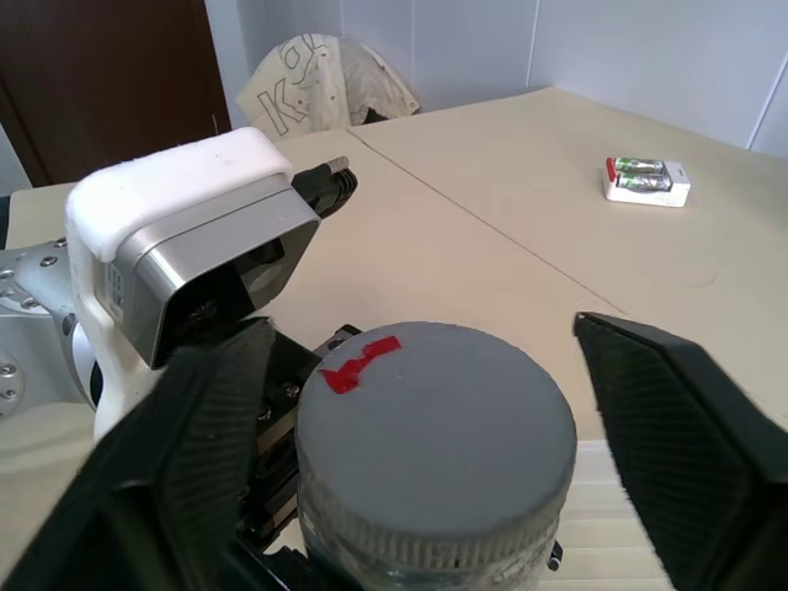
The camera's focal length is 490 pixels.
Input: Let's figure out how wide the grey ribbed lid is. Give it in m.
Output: 0.046
